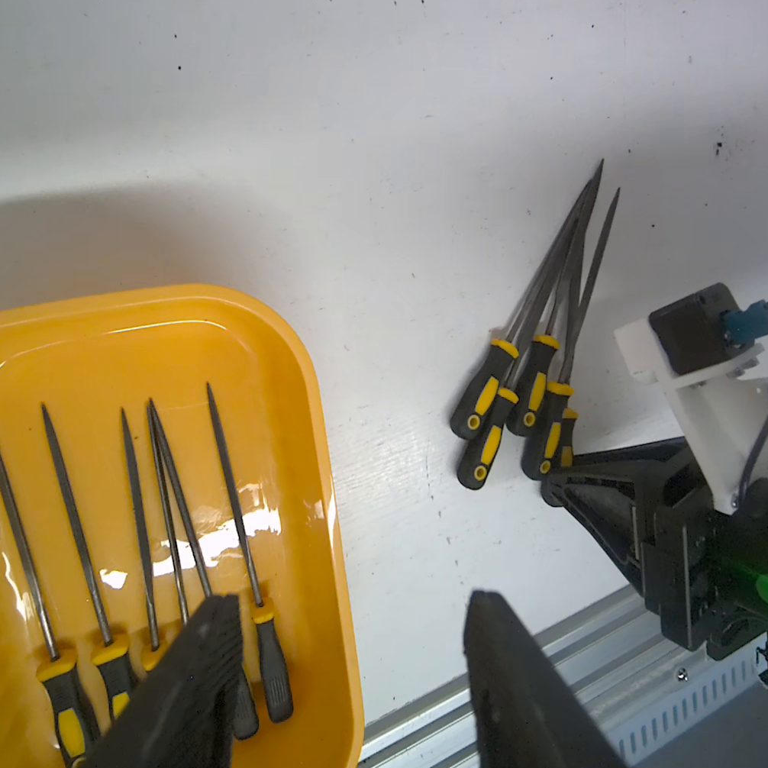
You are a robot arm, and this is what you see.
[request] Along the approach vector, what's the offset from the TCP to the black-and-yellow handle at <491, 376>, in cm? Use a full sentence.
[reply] Along the tool axis, the black-and-yellow handle at <491, 376> sits beyond the tool tip by 21 centimeters.
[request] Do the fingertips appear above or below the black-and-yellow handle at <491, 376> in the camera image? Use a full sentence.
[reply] In the camera image, the fingertips are below the black-and-yellow handle at <491, 376>.
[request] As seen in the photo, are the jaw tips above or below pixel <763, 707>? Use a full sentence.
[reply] In the photo, the jaw tips are above pixel <763, 707>.
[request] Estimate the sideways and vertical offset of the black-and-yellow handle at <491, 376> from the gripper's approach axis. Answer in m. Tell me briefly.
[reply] It's 0.08 meters to the right and 0.08 meters down.
